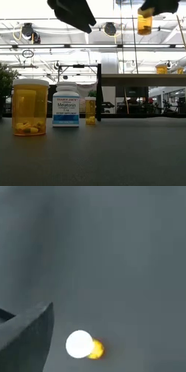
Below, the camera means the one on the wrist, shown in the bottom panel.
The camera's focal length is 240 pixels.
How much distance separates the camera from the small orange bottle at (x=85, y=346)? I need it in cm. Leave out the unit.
25

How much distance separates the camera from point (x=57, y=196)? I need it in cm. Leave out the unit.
43

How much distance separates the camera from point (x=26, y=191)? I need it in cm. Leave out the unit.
46

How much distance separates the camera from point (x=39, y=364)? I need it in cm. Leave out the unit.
9

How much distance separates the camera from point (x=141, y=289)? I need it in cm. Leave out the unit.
32

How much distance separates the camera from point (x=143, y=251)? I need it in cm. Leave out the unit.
34

